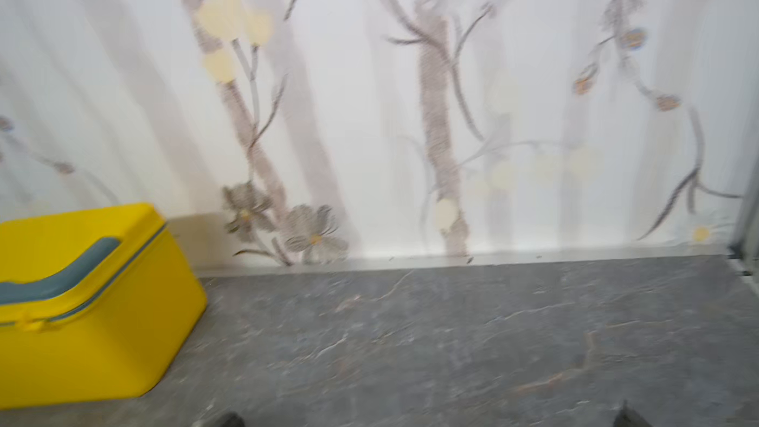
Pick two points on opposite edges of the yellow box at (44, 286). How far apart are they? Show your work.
Actual span: about 20.3 cm
Edges: (36, 217), (60, 402)
Span in pixels = sqrt((60 - 36)^2 + (402 - 217)^2) = 187 px
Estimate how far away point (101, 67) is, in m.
0.47
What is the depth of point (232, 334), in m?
0.47
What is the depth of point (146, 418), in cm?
39.1
